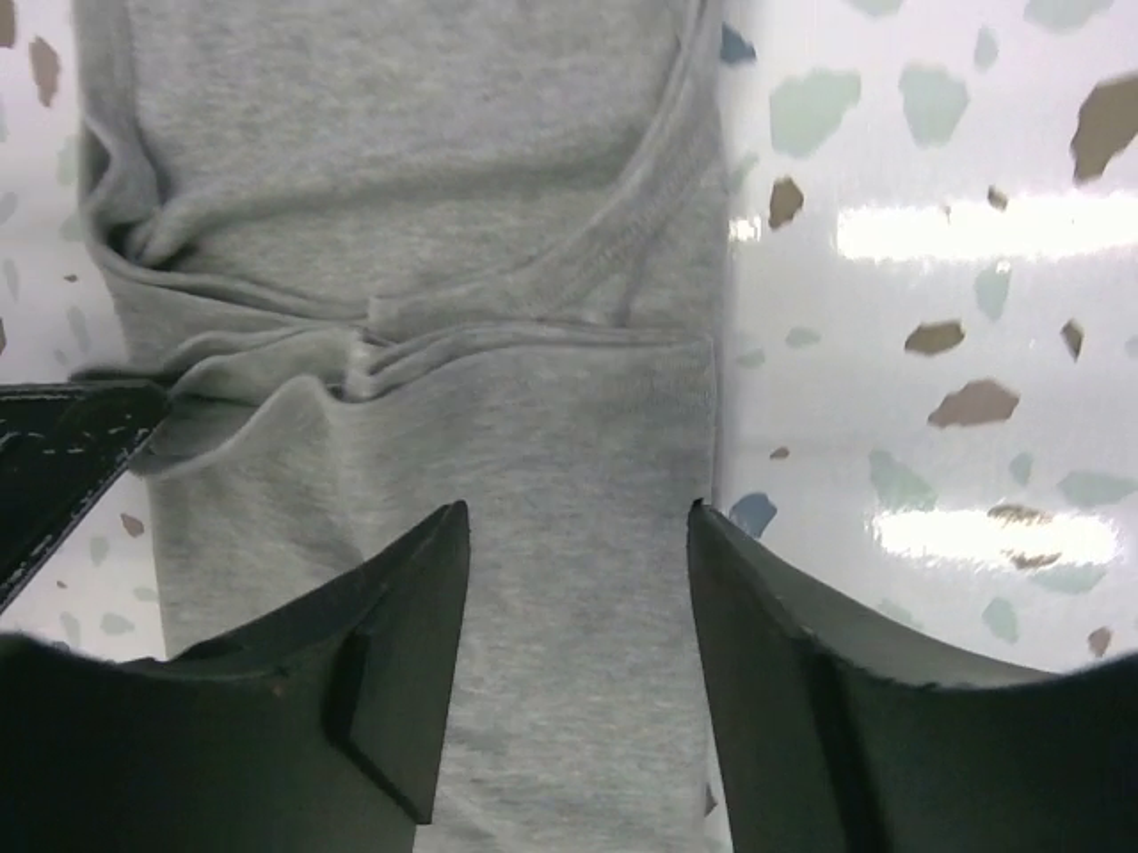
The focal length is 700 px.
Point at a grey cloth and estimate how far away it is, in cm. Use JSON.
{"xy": [409, 239], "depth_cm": 21.0}
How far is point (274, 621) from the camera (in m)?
0.085
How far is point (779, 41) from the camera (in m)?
0.173
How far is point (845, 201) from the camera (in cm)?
17.8
